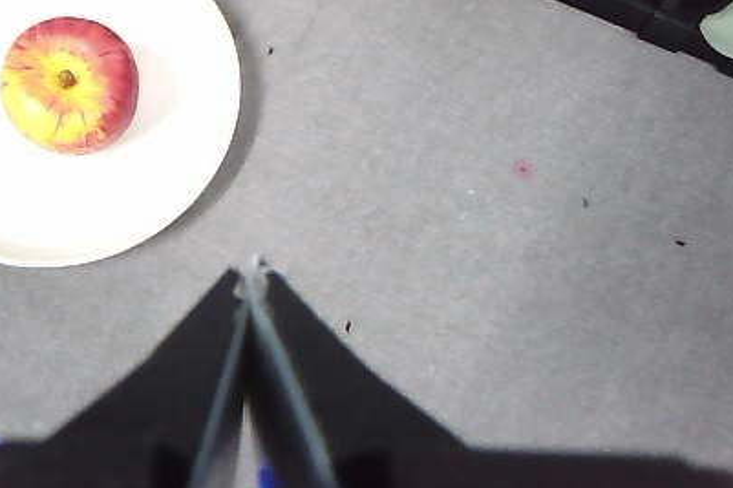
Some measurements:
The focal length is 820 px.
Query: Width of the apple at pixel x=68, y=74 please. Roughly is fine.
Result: approximately 7 cm
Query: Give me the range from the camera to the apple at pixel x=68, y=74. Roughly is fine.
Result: approximately 41 cm
